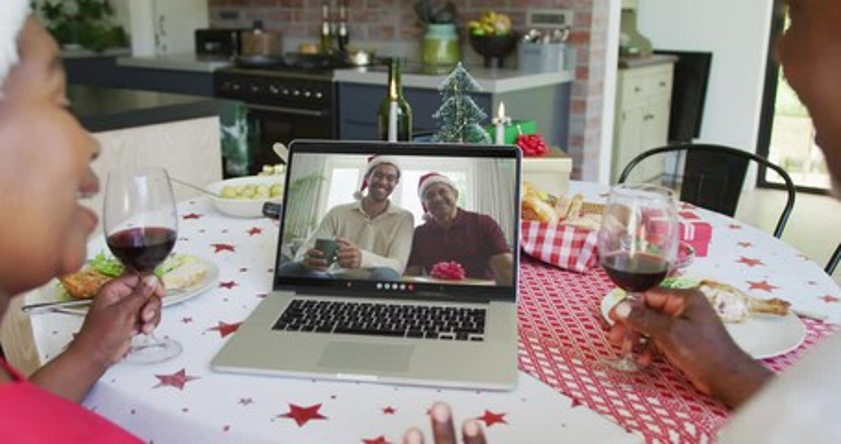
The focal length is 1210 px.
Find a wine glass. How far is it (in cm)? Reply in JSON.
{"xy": [141, 239], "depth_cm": 153.7}
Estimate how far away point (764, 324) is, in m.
1.59
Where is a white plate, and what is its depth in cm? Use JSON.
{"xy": [745, 332], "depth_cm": 156.6}
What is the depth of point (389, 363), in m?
1.46
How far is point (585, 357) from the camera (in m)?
1.51
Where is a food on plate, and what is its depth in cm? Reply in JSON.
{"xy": [111, 269], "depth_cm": 170.6}
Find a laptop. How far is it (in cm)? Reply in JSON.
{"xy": [422, 293], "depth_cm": 162.9}
